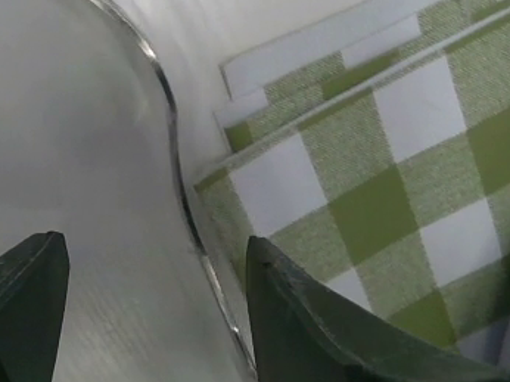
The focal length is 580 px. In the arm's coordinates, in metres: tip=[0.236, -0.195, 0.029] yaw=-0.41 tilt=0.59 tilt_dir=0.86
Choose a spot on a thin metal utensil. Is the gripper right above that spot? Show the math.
Thin metal utensil: pixel (173, 132)
Spot straight below the gripper: (143, 214)
Gap right in the image ≈ 0.009 m
Gap up in the image ≈ 0.025 m
Image right, in the arm's axes = (cos(yaw), sin(yaw)) = (cos(-0.41), sin(-0.41)) = (0.917, -0.399)
Image up, in the arm's axes = (-sin(yaw), cos(yaw)) = (0.399, 0.917)
Move = gap right × image right + gap up × image up = 0.009 × (0.917, -0.399) + 0.025 × (0.399, 0.917) = (0.018, 0.019) m
Target = tip + move = (0.236, -0.195) + (0.018, 0.019) = (0.254, -0.176) m
Distance to move = √(0.018² + 0.019²) = 0.026 m
Lined up (within 0.02 m)? 0.026 ≥ 0.02, so no
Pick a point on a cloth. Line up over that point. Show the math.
Cloth: pixel (401, 160)
Spot straight below the gripper: (143, 214)
Gap right in the image ≈ 0.078 m
Gap up in the image ≈ 0.014 m
Image right, in the arm's axes = (cos(yaw), sin(yaw)) = (cos(-0.41), sin(-0.41)) = (0.917, -0.399)
Image up, in the arm's axes = (-sin(yaw), cos(yaw)) = (0.399, 0.917)
Move = gap right × image right + gap up × image up = 0.078 × (0.917, -0.399) + 0.014 × (0.399, 0.917) = (0.077, -0.018) m
Target = tip + move = (0.236, -0.195) + (0.077, -0.018) = (0.313, -0.213) m
Distance to move = √(0.077² + (-0.018)²) = 0.079 m
Lined up before the move (within 0.02 m)? 0.079 ≥ 0.02, so no
